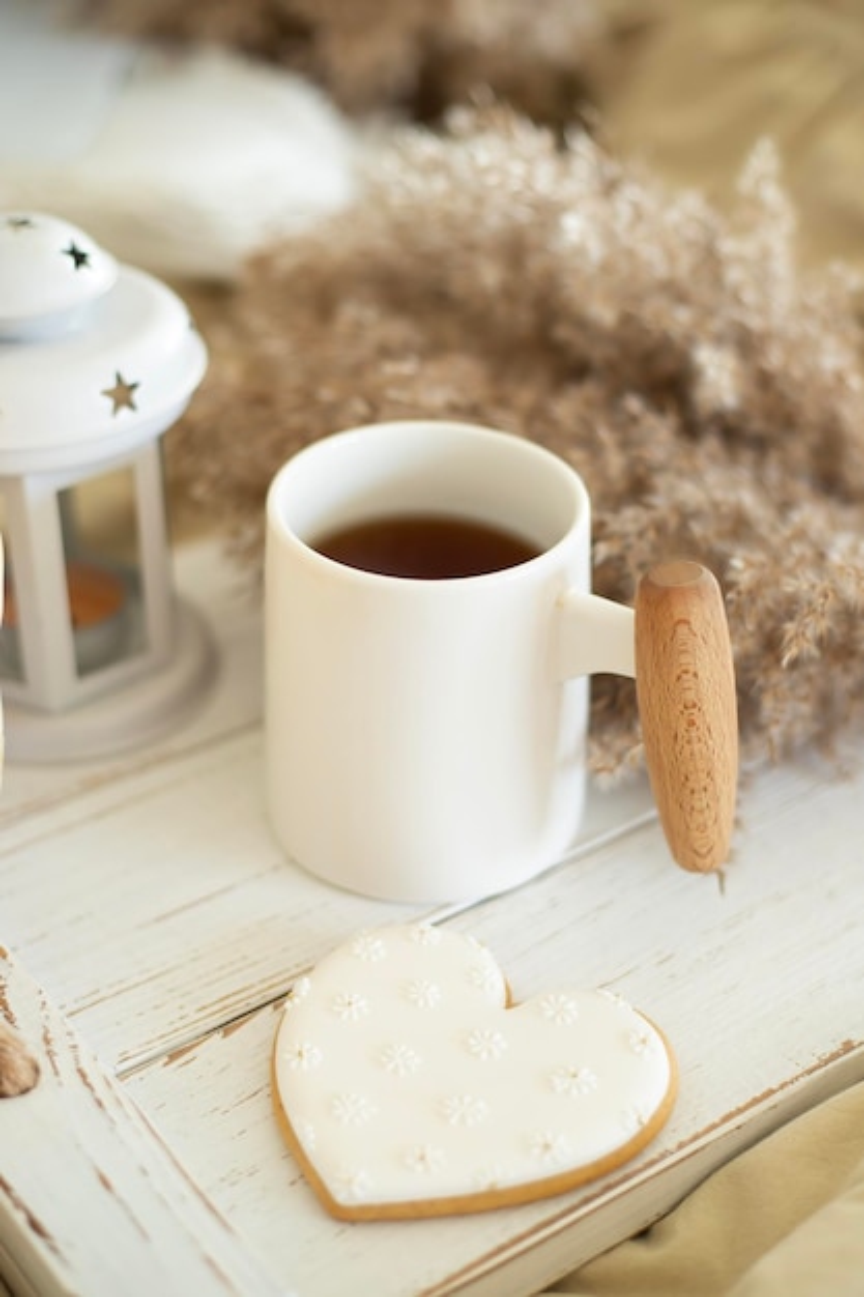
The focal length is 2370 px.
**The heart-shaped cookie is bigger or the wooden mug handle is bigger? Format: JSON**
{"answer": "heart-shaped cookie"}

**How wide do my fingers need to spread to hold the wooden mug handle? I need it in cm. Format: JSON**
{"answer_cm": 2.2}

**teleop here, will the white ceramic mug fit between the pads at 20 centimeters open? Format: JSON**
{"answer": true}

